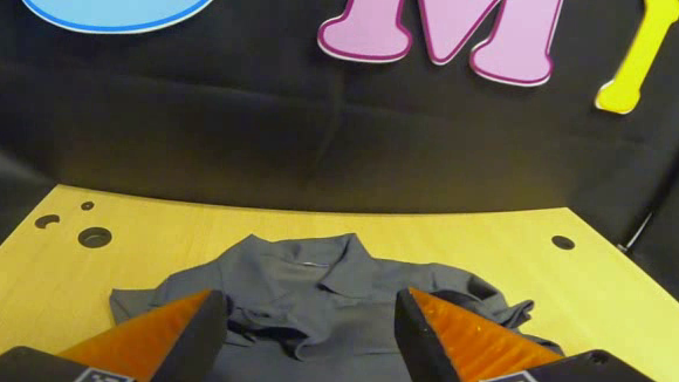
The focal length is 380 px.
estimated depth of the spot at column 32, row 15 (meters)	0.304
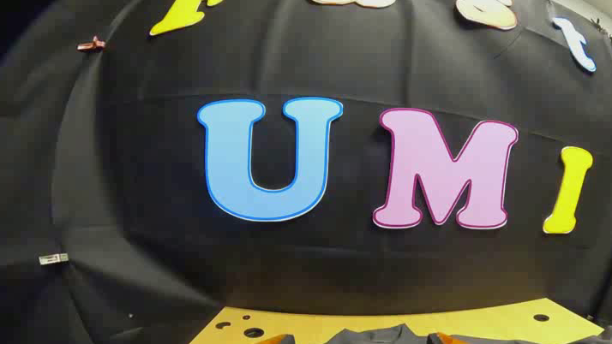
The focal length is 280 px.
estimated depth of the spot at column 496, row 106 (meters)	0.545
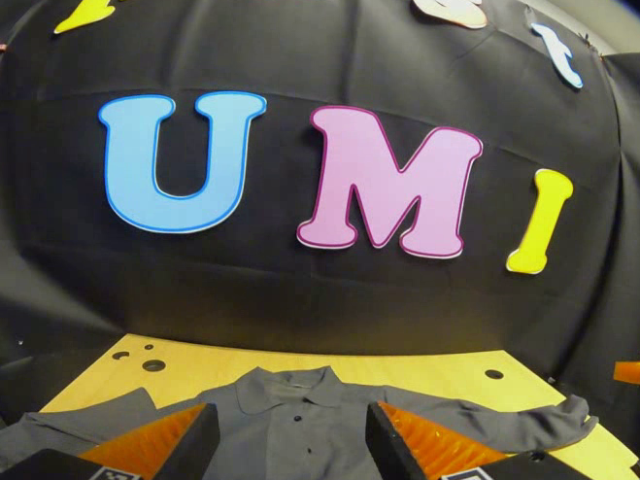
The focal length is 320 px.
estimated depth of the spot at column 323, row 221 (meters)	0.586
